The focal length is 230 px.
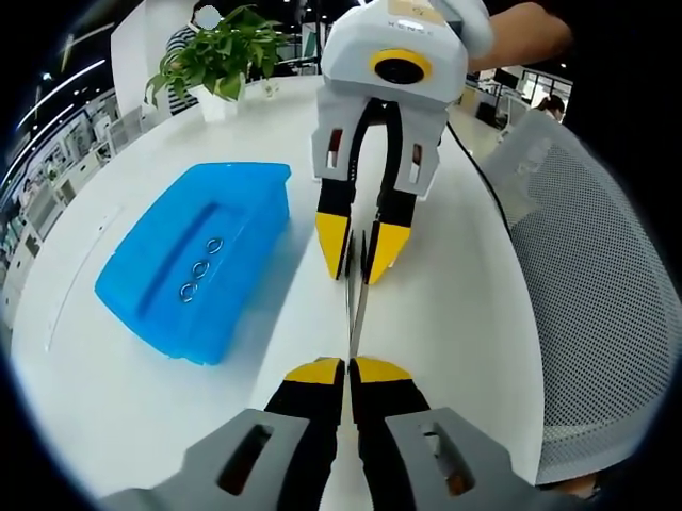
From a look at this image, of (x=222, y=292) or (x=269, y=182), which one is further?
(x=269, y=182)

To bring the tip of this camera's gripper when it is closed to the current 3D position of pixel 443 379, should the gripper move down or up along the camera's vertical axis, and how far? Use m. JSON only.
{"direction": "down", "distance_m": 0.023}

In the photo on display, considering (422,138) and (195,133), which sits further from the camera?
(195,133)

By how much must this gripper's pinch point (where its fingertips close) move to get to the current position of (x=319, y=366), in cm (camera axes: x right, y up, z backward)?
(-1.6, 0.6, 1.9)

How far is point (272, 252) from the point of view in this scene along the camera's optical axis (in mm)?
184

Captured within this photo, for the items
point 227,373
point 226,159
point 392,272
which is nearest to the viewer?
point 227,373

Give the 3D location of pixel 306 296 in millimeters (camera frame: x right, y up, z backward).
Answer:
(-28, -29, -160)

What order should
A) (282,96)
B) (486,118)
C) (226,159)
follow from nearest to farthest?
(226,159) → (282,96) → (486,118)

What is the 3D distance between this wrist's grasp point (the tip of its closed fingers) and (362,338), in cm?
2.8

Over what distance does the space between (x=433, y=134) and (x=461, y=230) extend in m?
0.124

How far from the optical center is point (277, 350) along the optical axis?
133 mm

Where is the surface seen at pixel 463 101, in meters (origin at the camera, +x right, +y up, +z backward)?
(2.751, 3.626, -3.799)

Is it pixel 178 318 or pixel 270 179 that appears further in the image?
pixel 270 179

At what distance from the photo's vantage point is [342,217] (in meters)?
0.140

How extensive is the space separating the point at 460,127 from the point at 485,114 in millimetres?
1397

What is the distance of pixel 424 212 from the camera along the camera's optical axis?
0.227m

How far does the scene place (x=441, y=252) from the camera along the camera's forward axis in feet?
0.630

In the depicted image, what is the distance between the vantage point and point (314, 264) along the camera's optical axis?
17.9 centimetres

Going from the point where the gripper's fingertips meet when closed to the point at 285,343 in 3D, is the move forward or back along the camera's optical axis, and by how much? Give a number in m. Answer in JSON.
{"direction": "forward", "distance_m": 0.021}

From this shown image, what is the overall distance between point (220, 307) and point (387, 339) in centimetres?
10.9

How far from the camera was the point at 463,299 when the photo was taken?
0.529 ft

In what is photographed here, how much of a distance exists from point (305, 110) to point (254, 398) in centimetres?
59.6

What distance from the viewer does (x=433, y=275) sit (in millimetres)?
176

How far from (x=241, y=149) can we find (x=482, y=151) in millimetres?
3351

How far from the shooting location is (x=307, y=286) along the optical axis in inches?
6.50

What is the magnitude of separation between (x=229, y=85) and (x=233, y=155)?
27.4cm

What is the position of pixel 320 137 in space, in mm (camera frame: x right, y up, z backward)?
(-16, 75, -128)
